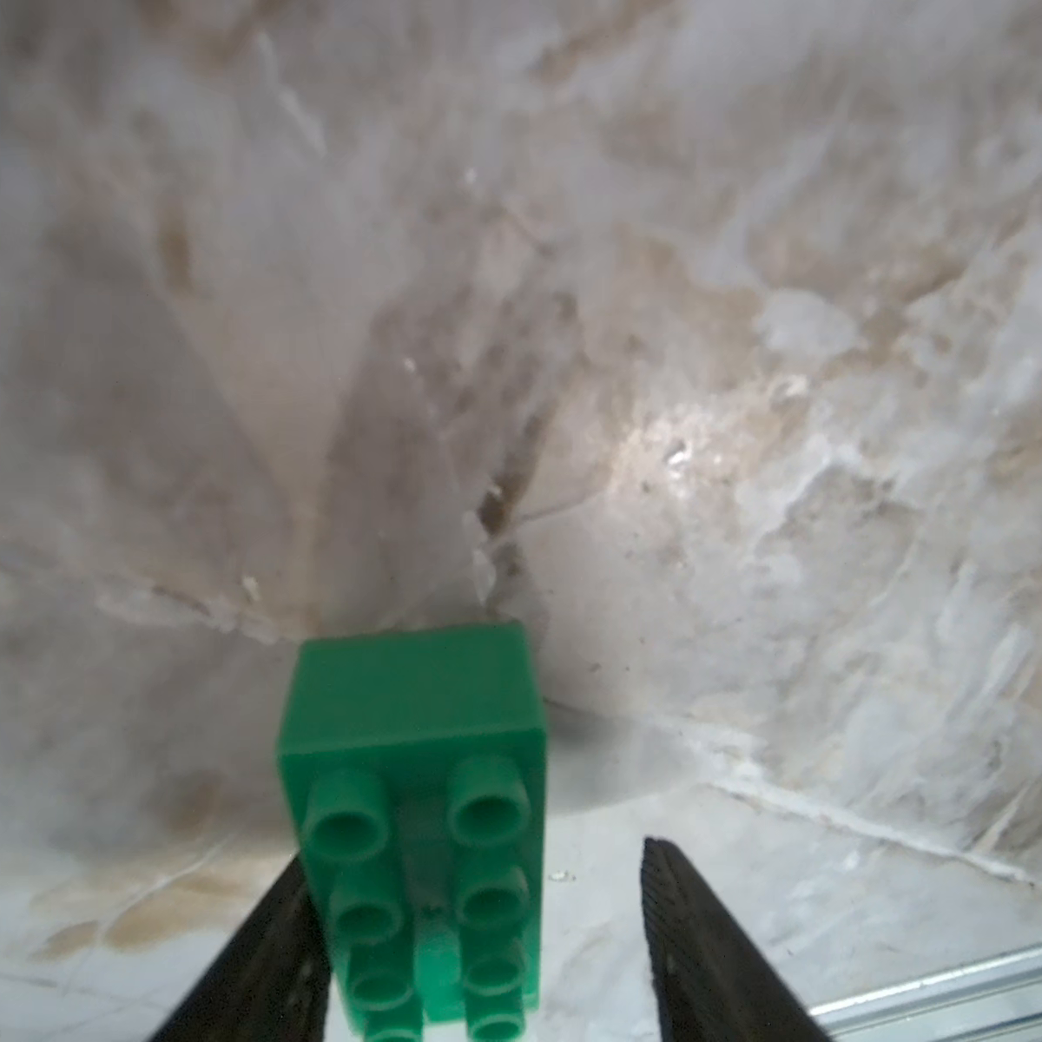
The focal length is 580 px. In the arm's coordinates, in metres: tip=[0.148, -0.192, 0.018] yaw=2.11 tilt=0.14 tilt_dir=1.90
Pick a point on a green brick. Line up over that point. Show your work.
Green brick: at (411, 750)
Where the gripper would land: (491, 873)
Error right in the image ≈ -0.011 m
Error up in the image ≈ 0.038 m
Image right, in the arm's axes = (cos(yaw), sin(yaw)) = (cos(2.11), sin(2.11)) = (-0.513, 0.858)
Image up, in the arm's axes = (-sin(yaw), cos(yaw)) = (-0.858, -0.513)
Move = error right × image right + error up × image up = -0.011 × (-0.513, 0.858) + 0.038 × (-0.858, -0.513) = (-0.027, -0.029) m
New position = tip + move = (0.148, -0.192) + (-0.027, -0.029) = (0.121, -0.221) m
Length of the move = √((-0.027)² + (-0.029)²) = 0.040 m
Lined up to begin with (within 0.02 m)? 0.040 ≥ 0.02, so no
